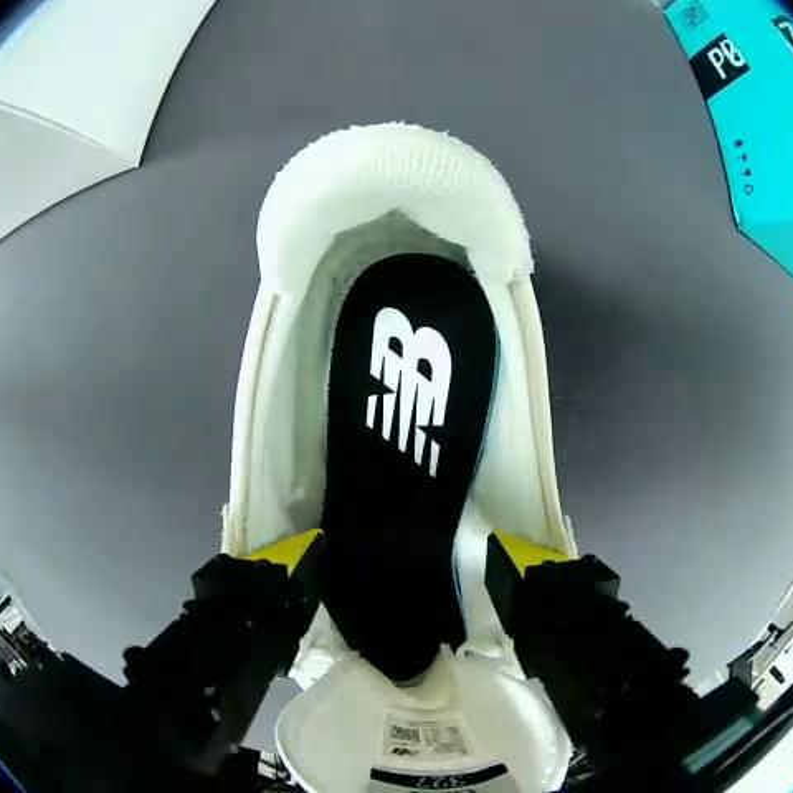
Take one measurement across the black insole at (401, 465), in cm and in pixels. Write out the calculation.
Real size: about 5.4 cm
Opposite edges: (327, 457), (473, 474)
Apparent size = sqrt((473 - 327)^2 + (474 - 457)^2) = 147 px
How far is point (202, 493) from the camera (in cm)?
17.3
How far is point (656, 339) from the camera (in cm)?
16.2
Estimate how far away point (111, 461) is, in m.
0.167
